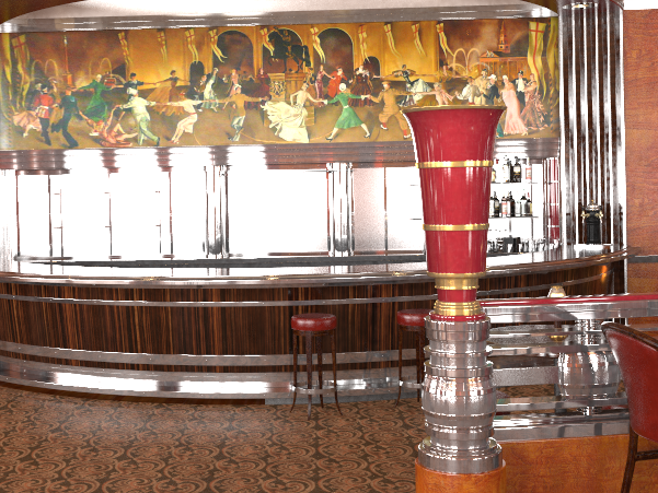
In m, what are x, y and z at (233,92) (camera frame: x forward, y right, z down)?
(10.70, -1.06, -1.72)

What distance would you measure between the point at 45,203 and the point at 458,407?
27.5ft

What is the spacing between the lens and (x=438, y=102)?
10737 mm

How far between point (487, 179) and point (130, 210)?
7.96m

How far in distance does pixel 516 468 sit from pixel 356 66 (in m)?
7.34

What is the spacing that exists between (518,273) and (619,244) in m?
2.48

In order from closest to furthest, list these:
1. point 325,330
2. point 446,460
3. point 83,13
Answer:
point 446,460, point 325,330, point 83,13

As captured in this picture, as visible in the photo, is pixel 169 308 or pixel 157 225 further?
pixel 157 225

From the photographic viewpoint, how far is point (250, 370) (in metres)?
7.99

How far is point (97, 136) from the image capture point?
10716 millimetres

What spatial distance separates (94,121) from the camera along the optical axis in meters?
10.7

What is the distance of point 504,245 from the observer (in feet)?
35.1

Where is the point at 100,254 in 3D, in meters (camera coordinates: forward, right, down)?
(11.00, -2.62, 0.09)

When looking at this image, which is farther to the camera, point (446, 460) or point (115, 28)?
point (115, 28)

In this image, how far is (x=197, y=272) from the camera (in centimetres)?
805

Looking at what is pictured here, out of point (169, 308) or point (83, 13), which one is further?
point (83, 13)

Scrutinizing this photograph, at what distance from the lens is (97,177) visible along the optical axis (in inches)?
431

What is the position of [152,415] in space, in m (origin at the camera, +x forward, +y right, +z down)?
(7.50, -1.36, 1.31)

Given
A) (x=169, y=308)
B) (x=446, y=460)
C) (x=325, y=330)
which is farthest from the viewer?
(x=169, y=308)

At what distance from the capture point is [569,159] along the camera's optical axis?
421 inches

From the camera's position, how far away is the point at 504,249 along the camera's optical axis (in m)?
10.7

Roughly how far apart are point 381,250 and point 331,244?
0.59 meters

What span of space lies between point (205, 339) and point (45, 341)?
62.2 inches
